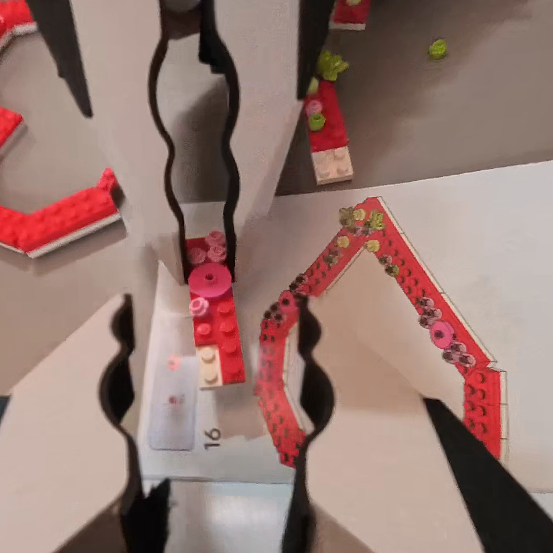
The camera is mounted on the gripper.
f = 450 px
Input: How far away from the viewer does the point at (247,390) sit? Answer in millimetres. Use a full sentence.
Output: The distance between the lens and the point at (247,390) is 167 mm.
Input: How far away from the viewer does the point at (359,367) sit? Answer in millimetres. Use a full sentence.
Output: The distance between the lens and the point at (359,367) is 102 mm.
Input: How far away from the viewer does the point at (330,509) sit? Answer in millimetres. Use a full sentence.
Output: The distance between the lens and the point at (330,509) is 67 mm.
Input: How far away from the viewer does the point at (0,261) sit? Answer in millimetres. Use a full sentence.
Output: The distance between the lens and the point at (0,261) is 209 mm.
Input: How far away from the viewer does the point at (100,20) sit? Answer in millimetres. Use a full sentence.
Output: The distance between the lens and the point at (100,20) is 136 mm.
Input: How far away from the viewer does the point at (290,47) sit? Answer in millimetres. Use a full sentence.
Output: The distance between the lens and the point at (290,47) is 149 mm.
Input: distance camera the point at (470,528)
Answer in millimetres. Use a full sentence.
Output: The point at (470,528) appears at a camera distance of 67 mm.
Input: how far between the point at (470,528) and the point at (100,20)
Answer in millimetres. Use a full sentence.
Output: The point at (470,528) and the point at (100,20) sit about 153 mm from each other.
